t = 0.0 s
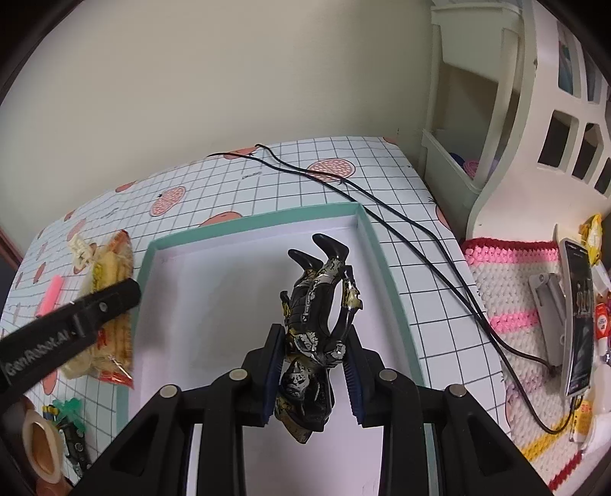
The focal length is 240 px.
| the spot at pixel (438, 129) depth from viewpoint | 36cm |
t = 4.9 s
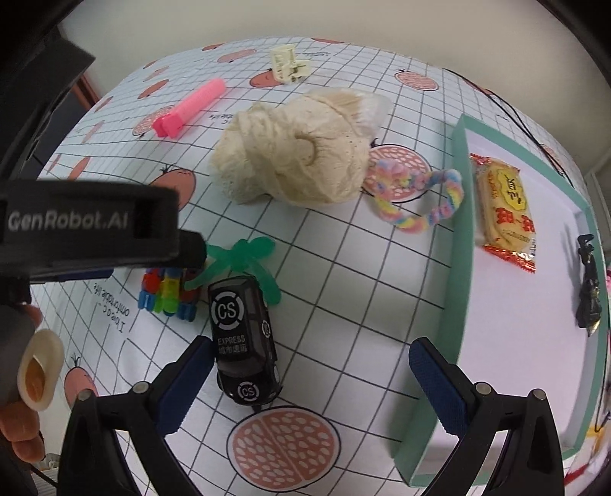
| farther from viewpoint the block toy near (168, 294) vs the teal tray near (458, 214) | The teal tray |
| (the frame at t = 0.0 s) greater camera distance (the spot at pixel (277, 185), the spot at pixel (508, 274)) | The spot at pixel (277, 185) |
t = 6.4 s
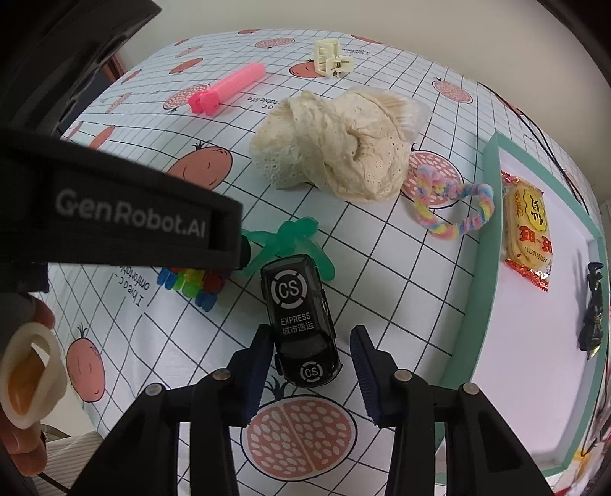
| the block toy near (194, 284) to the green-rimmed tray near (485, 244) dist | 19cm |
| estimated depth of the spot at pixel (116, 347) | 13cm |
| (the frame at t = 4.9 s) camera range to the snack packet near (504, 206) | 12cm |
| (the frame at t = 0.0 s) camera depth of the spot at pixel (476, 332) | 16cm |
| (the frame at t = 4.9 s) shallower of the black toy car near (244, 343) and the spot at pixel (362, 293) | The black toy car near (244, 343) |
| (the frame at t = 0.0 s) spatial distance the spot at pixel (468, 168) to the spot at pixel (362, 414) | 43cm |
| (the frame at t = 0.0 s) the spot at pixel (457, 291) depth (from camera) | 18cm |
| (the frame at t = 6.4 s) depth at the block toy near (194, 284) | 12cm |
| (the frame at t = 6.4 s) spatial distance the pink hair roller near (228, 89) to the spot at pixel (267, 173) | 16cm |
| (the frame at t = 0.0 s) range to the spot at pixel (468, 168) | 32cm |
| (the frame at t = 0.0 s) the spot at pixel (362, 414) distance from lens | 7cm |
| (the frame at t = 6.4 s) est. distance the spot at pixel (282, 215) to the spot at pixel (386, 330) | 10cm |
